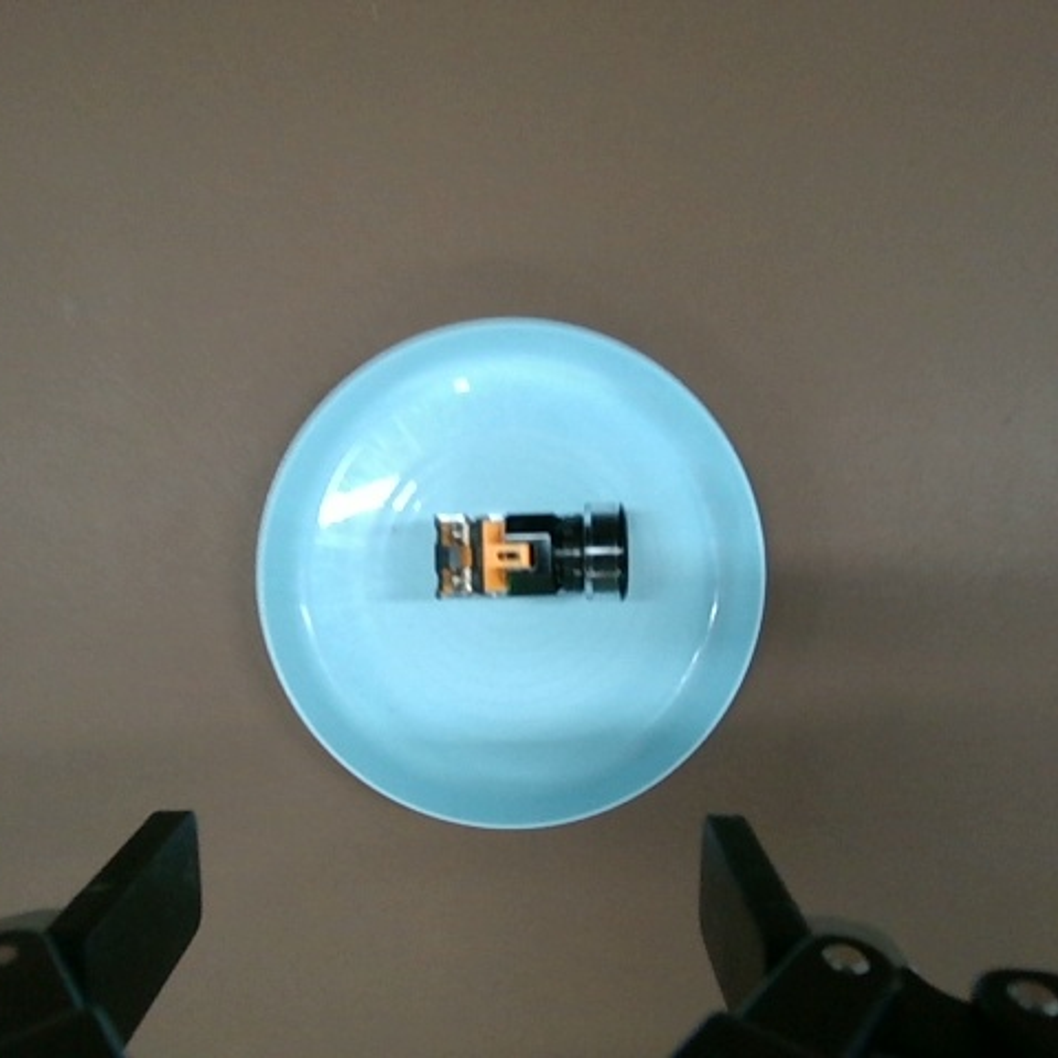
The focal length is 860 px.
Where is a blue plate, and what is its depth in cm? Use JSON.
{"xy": [536, 710], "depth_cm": 32.6}
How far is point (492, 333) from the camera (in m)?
0.32
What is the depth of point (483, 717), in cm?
32.5
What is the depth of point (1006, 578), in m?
0.33
